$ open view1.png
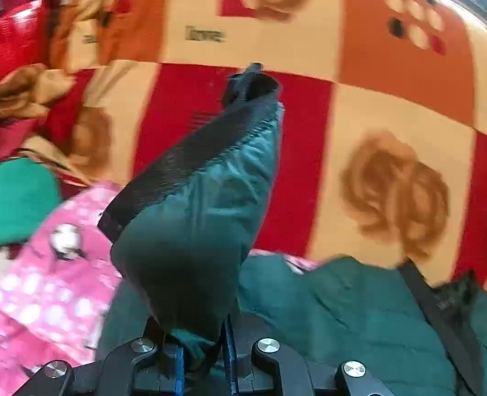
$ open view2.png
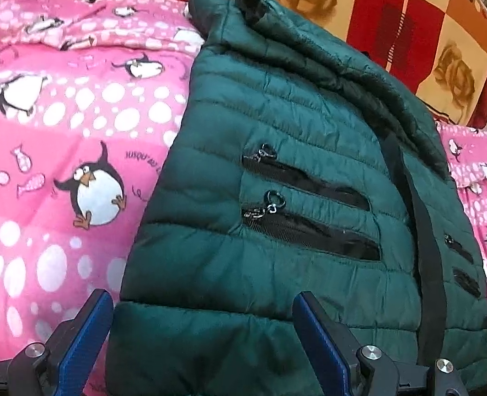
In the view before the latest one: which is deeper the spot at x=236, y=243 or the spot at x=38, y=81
The spot at x=38, y=81
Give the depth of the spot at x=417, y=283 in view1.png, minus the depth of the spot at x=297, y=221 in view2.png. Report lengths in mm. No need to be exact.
160 millimeters
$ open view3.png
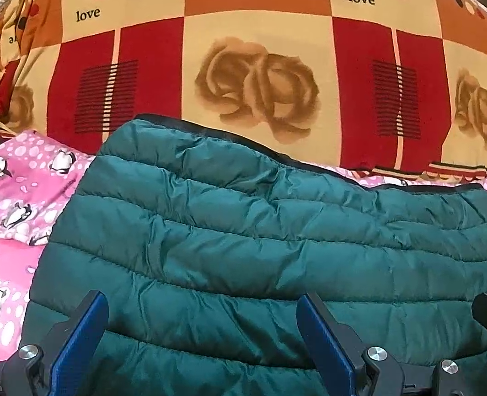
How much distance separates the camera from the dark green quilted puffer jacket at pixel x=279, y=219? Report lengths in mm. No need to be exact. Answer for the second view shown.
164 millimeters
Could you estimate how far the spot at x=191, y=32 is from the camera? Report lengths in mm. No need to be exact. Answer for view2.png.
297 millimeters
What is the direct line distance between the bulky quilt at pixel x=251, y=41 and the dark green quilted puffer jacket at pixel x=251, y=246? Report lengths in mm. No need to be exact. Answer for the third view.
389 millimeters
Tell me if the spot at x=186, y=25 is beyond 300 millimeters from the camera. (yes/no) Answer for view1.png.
Yes
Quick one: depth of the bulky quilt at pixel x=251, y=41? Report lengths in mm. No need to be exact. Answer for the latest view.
424 millimeters
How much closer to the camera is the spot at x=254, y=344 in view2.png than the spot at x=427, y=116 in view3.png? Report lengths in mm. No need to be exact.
327 millimeters
